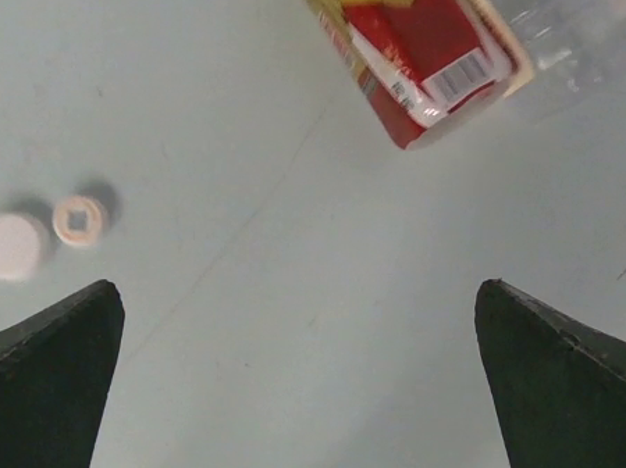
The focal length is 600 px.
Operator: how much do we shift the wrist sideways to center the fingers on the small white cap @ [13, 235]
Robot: The left/right displacement of the small white cap @ [13, 235] relative to the tool tip is 16.5cm left.
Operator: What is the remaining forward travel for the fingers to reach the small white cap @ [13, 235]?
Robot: In the gripper's forward direction, the gap from the tips to the small white cap @ [13, 235] measures 13.2cm.
